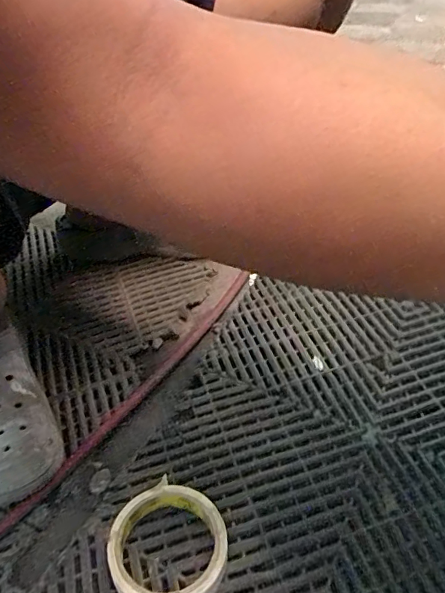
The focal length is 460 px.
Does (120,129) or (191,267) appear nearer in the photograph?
(120,129)

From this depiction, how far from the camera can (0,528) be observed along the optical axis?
415mm

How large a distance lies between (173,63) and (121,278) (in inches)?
21.20

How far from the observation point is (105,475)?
45.7cm

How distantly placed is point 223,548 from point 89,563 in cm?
11.2

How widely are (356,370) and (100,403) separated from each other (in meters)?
0.29

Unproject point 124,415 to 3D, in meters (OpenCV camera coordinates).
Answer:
(-0.108, 0.130, 0.505)

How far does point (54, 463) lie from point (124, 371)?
0.14 meters

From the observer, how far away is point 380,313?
59.3 centimetres

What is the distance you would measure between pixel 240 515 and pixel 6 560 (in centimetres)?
20.2

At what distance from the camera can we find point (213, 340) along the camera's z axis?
0.58m

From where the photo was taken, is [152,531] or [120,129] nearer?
[120,129]

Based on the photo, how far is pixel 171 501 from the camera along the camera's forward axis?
411 millimetres

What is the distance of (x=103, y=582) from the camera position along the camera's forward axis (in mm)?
369

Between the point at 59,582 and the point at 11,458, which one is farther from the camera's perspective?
the point at 11,458

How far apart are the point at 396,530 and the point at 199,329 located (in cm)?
30.5

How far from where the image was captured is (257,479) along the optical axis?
0.44 metres

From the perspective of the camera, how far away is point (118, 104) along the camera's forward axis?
144mm

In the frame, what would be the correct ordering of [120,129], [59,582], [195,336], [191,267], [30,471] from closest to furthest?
[120,129], [59,582], [30,471], [195,336], [191,267]

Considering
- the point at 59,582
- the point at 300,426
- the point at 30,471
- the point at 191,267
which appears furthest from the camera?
the point at 191,267

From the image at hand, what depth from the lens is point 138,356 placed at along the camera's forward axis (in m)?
0.56

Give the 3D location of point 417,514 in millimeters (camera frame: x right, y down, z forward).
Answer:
(169, 189, 415)

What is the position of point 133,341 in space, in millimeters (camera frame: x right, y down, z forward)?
(-113, 57, 584)
